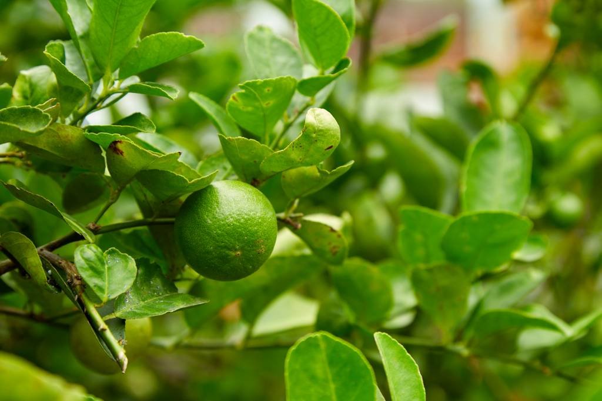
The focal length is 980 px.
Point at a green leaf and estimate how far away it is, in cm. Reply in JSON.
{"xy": [253, 287], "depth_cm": 52.7}
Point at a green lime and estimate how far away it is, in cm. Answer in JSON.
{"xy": [226, 230], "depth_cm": 41.6}
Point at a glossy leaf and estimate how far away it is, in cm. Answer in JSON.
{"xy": [151, 295], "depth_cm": 41.6}
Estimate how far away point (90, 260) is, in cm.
39.3
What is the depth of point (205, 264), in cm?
41.6
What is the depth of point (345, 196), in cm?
71.6
